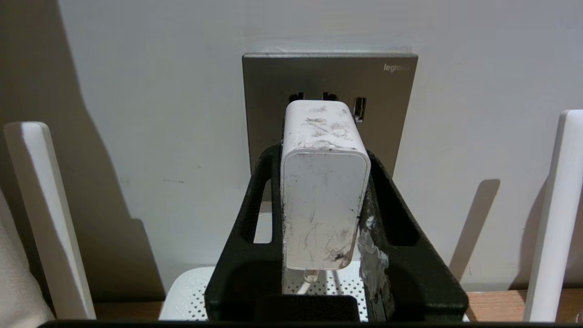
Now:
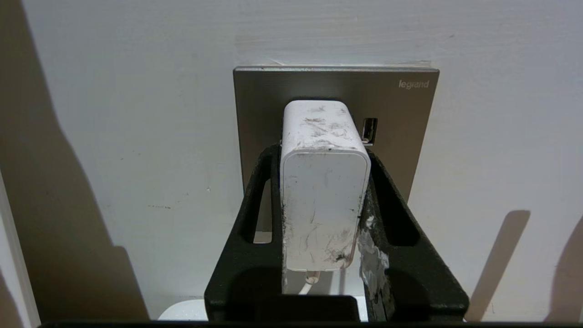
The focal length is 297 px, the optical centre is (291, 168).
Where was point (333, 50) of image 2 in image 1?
[328, 39]
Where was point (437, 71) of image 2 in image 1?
[416, 56]
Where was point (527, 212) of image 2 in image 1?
[497, 181]
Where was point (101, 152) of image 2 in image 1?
[122, 131]
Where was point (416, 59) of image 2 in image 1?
[399, 46]
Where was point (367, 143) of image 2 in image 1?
[358, 121]
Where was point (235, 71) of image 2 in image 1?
[243, 57]
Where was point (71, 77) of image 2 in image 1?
[96, 64]
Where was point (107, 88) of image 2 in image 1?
[129, 73]
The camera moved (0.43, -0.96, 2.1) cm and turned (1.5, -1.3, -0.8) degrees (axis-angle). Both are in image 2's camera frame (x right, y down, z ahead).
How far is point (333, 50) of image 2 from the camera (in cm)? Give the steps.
Same point in image 1: (328, 39)
Lens distortion: small
Corrected for the turn = (328, 39) rotated by (-1.5, 1.3, 0.8) degrees = (336, 48)
Shift in x = 336 − 333 = 3 px, too small to triangulate
Depth by eye ≈ 12.5 cm
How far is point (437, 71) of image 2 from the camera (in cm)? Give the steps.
Same point in image 1: (416, 56)
Lens distortion: small
Corrected for the turn = (416, 56) rotated by (-1.5, 1.3, 0.8) degrees = (424, 66)
Shift in x = 424 − 437 = -13 px
Pixels from centre = 424 − 291 = 133 px
Depth = (focal length × move right − pixels from centre × move ahead) ÷ shift = (297 × 0.43 − 133 × 2.1) ÷ (-13) = (127.71 − 279.3) ÷ (-13) = -151.59 ÷ (-13) = 11.7 cm
